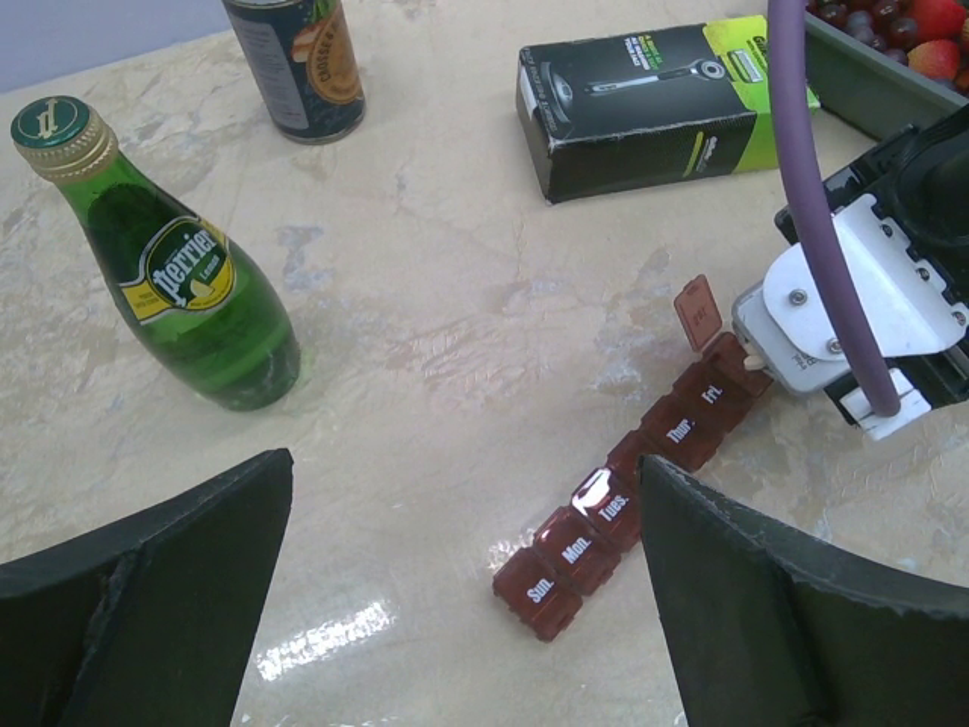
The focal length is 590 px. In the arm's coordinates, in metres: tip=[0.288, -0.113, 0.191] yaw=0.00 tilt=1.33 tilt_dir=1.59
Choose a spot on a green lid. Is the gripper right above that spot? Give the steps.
Green lid: pixel (52, 120)
Where the gripper would land: (490, 577)
Offset right in the picture ≈ -0.140 m
Offset up in the picture ≈ 0.117 m
Picture right, in the arm's axes = (cos(yaw), sin(yaw)) = (cos(0.00), sin(0.00)) = (1.000, 0.000)
Picture up, in the arm's axes = (-sin(yaw), cos(yaw)) = (0.000, 1.000)
Move = offset right × picture right + offset up × picture up = -0.140 × (1.000, 0.000) + 0.117 × (0.000, 1.000) = (-0.140, 0.117) m
Goal = tip + move = (0.288, -0.113) + (-0.140, 0.117) = (0.148, 0.004) m
Length of the move = √((-0.140)² + 0.117²) = 0.182 m
Lined up (within 0.02 m)? 0.182 ≥ 0.02, so no
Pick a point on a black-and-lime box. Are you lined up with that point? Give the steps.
Black-and-lime box: pixel (657, 106)
Where the gripper would land: (490, 577)
Offset right in the picture ≈ 0.111 m
Offset up in the picture ≈ 0.282 m
Picture right, in the arm's axes = (cos(yaw), sin(yaw)) = (cos(0.00), sin(0.00)) = (1.000, 0.000)
Picture up, in the arm's axes = (-sin(yaw), cos(yaw)) = (0.000, 1.000)
Move = offset right × picture right + offset up × picture up = 0.111 × (1.000, 0.000) + 0.282 × (0.000, 1.000) = (0.111, 0.282) m
Goal = tip + move = (0.288, -0.113) + (0.111, 0.282) = (0.399, 0.169) m
Length of the move = √(0.111² + 0.282²) = 0.303 m
Lined up (within 0.02 m)? 0.303 ≥ 0.02, so no
